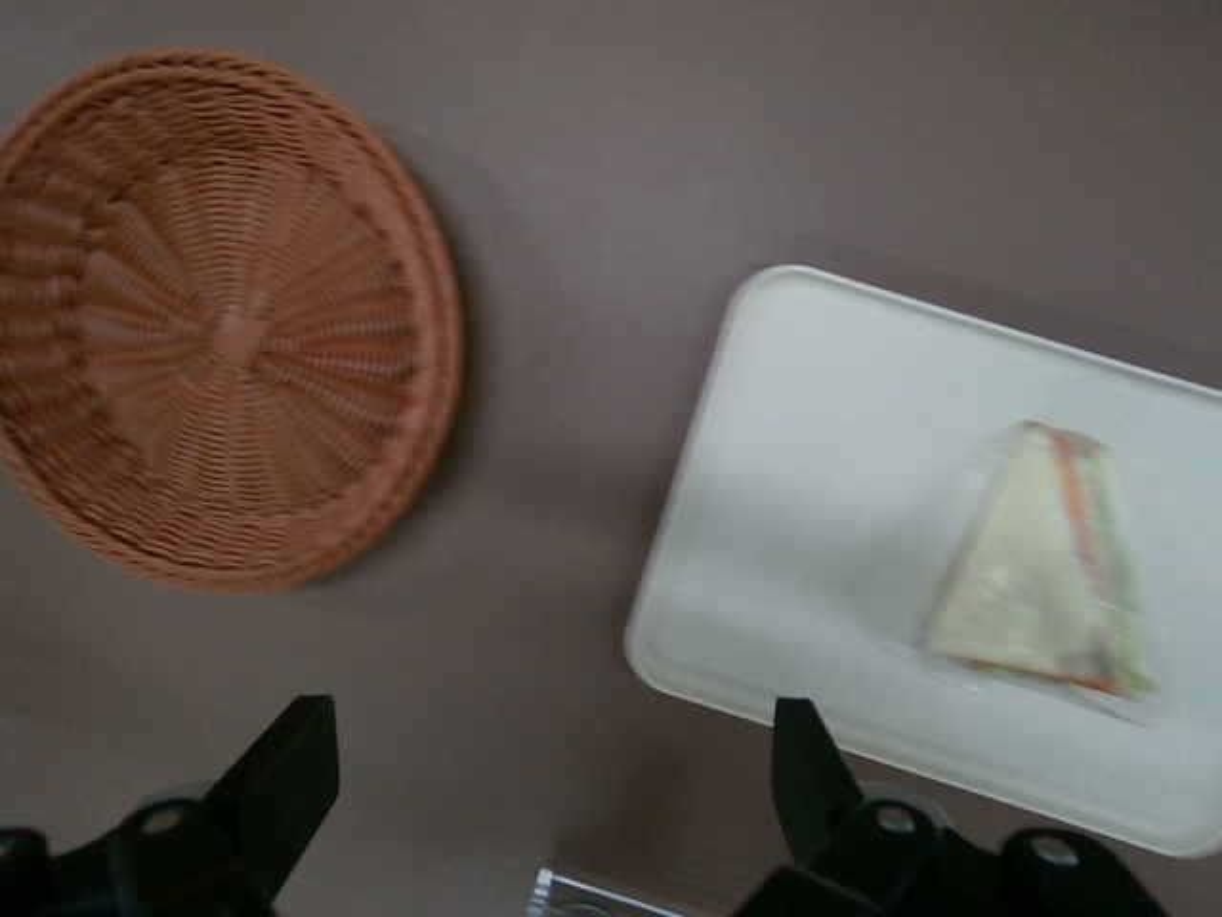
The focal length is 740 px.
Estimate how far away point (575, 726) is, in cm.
47.7
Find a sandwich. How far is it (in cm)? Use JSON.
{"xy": [1041, 562], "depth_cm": 42.7}
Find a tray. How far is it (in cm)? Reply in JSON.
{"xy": [821, 480], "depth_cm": 43.2}
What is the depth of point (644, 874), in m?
0.49
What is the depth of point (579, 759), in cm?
48.0
